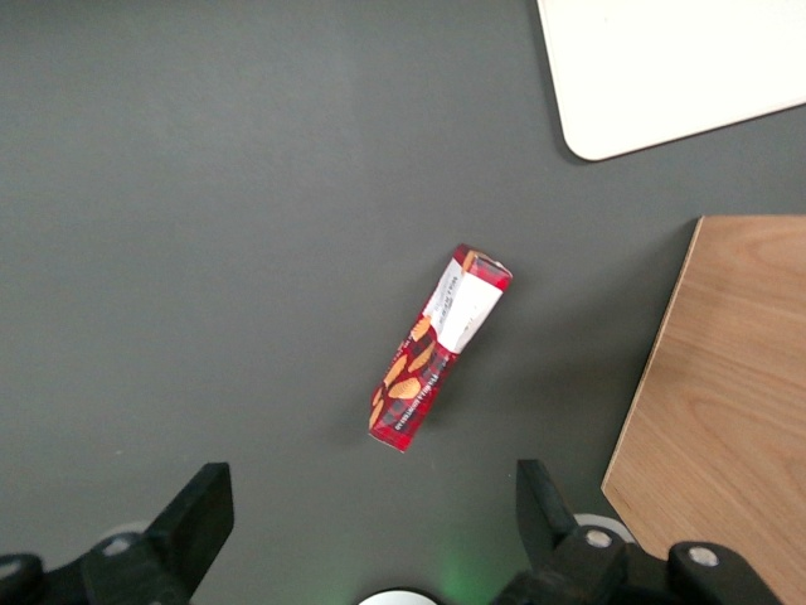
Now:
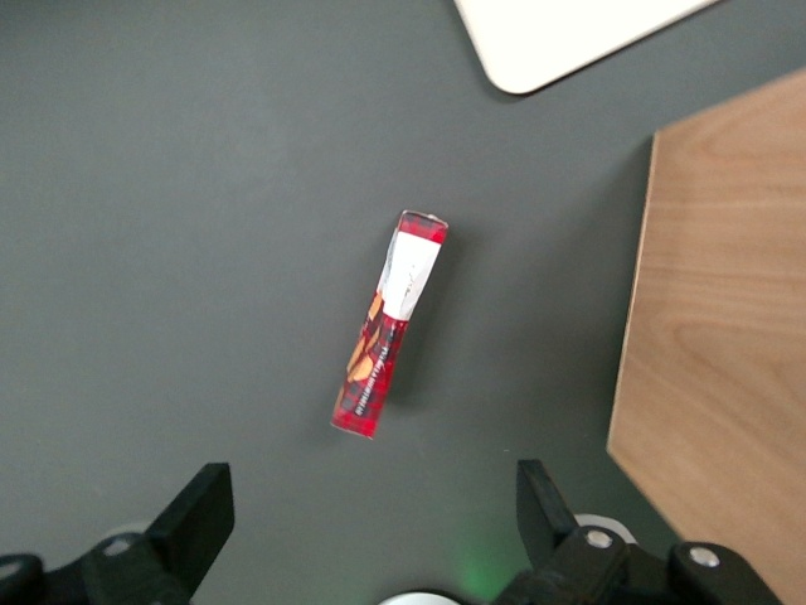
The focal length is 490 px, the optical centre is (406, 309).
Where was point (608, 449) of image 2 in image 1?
[603, 488]
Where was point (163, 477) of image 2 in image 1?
[183, 450]
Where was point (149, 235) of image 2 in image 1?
[215, 222]
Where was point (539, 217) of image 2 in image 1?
[582, 273]
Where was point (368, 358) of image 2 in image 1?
[415, 381]
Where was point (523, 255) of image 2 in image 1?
[561, 304]
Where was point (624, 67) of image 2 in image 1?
[685, 153]
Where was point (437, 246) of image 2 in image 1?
[499, 292]
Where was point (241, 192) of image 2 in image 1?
[312, 199]
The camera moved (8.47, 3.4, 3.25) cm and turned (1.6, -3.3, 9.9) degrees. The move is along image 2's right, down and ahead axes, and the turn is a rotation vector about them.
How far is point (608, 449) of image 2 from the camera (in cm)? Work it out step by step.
Match in image 1: (603, 488)
Lens distortion: small
With the camera's turn undone = (603, 488) rotated by (-1.6, 3.3, -9.9) degrees = (669, 468)
Shift in x = 669 - 608 = 61 px
Pixels from centre = 669 - 406 = 263 px
Depth = (focal length * move right - pixels from centre * move ahead) / shift = (490 * 8.47 - 263 * 3.25) / 61 = (4150.3 - 854.75) / 61 = 3295.55 / 61 = 54.0 cm
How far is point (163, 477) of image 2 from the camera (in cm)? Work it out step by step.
Match in image 1: (183, 450)
Lens distortion: small
With the camera's turn undone = (183, 450) rotated by (-1.6, 3.3, -9.9) degrees = (242, 495)
Shift in x = 242 - 163 = 79 px
Pixels from centre = 242 - 406 = -164 px
Depth = (focal length * move right - pixels from centre * move ahead) / shift = (490 * 8.47 - (-164) * 3.25) / 79 = (4150.3 - (-533)) / 79 = 4683.3 / 79 = 59.3 cm
